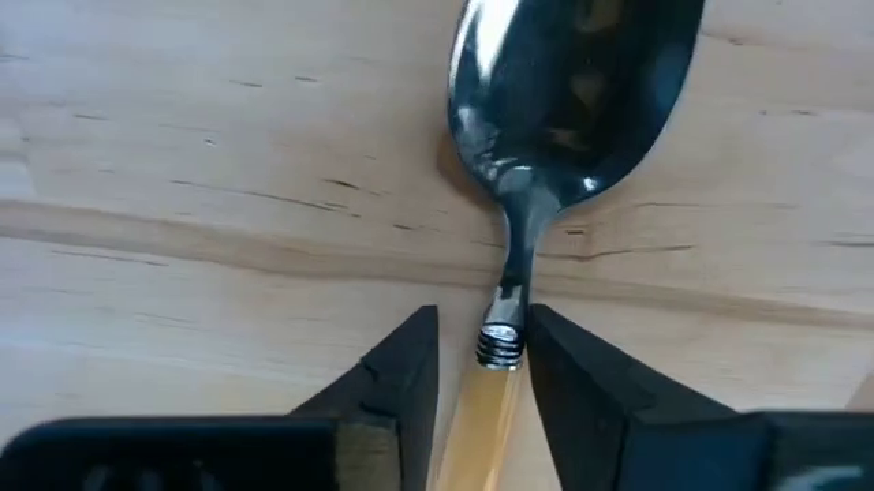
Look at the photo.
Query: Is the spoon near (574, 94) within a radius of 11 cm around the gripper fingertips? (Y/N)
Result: Y
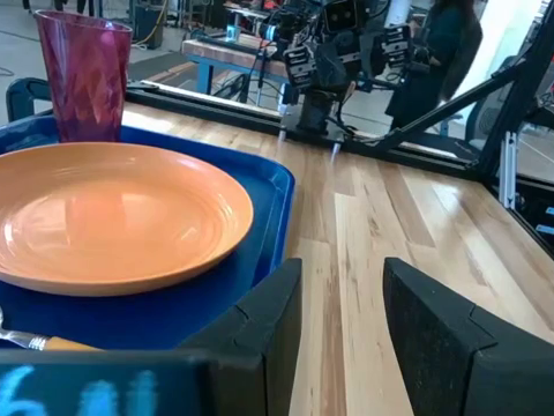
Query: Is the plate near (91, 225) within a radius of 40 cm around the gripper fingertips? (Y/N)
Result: Y
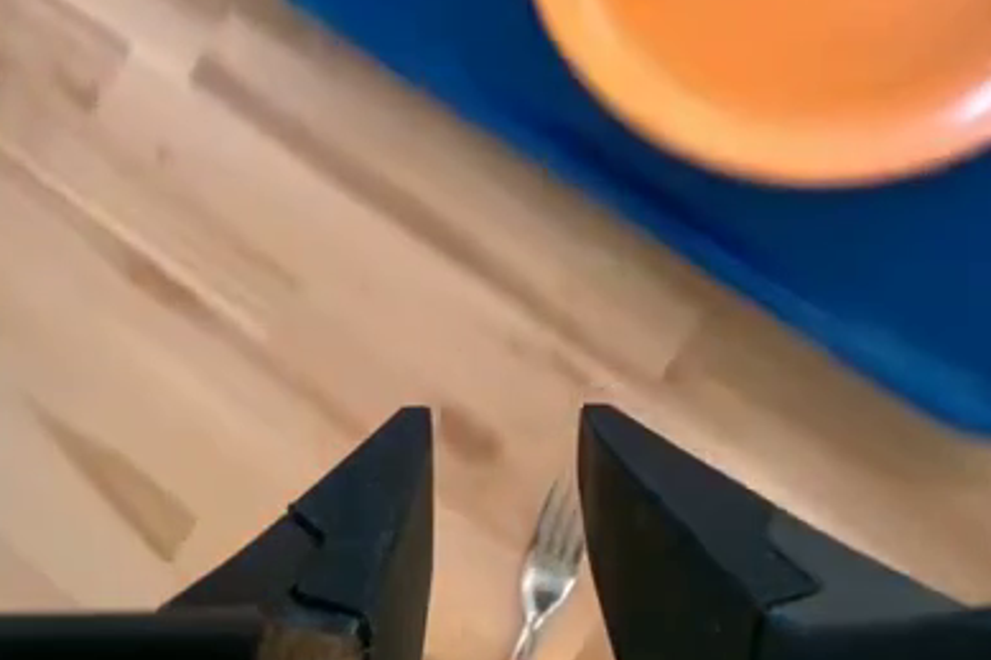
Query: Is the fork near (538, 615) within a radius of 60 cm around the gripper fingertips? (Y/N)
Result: Y
